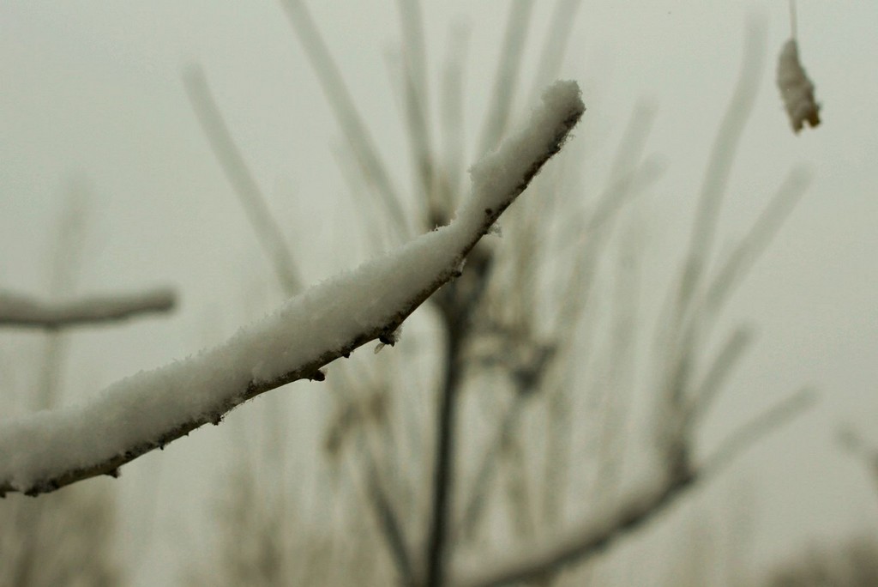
1. What's the straight distance from the surface at column 228, row 396 over to the hanging seed pod at pixel column 796, row 88?
~241 mm
2. For this image, determine the depth of the surface at column 228, row 396.
~347 mm
3. I'd like the distance from the camera to the hanging seed pod.
~424 mm
4. The surface at column 335, row 303 is how far from the camera?
~346 mm
5. What distance is the surface at column 168, row 384 from the camera at?
~361 mm
